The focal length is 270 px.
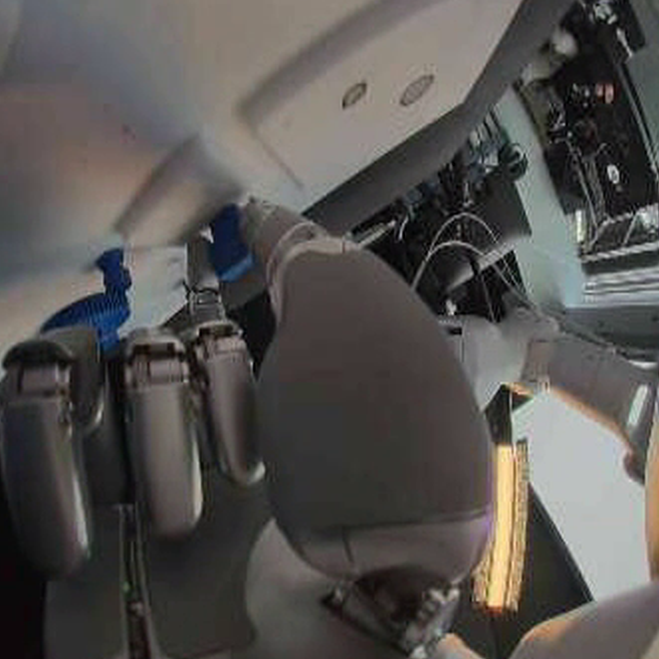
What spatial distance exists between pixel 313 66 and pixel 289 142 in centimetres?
3.5

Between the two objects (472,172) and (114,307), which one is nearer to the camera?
(114,307)

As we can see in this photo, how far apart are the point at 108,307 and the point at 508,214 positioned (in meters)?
1.549

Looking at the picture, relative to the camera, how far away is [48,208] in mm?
49

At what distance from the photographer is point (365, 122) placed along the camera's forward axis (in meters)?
0.133

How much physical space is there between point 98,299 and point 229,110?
12.0 cm

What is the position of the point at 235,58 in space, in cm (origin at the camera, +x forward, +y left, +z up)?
(5.9, 2.4, 6.4)

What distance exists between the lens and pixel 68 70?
0.027 meters

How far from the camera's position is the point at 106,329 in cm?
12.8

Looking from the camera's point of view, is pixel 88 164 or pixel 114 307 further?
pixel 114 307

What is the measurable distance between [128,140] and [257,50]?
0.150ft

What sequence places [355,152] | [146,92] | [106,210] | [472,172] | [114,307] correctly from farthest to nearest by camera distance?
[472,172], [355,152], [114,307], [106,210], [146,92]

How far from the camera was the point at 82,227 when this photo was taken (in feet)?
0.227

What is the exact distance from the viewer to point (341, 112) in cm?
10.9

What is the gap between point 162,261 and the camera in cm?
14.6

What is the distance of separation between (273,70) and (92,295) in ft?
0.459

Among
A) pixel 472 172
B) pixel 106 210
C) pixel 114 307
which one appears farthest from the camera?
pixel 472 172

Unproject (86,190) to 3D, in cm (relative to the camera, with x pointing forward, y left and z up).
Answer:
(5.8, 7.7, 3.6)

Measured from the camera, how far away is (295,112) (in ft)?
0.294

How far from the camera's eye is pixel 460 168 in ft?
1.871

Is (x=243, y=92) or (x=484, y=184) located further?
(x=484, y=184)

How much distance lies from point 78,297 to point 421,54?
0.677 ft

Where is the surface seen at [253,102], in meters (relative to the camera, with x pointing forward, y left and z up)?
(0.079, 0.024, 0.065)
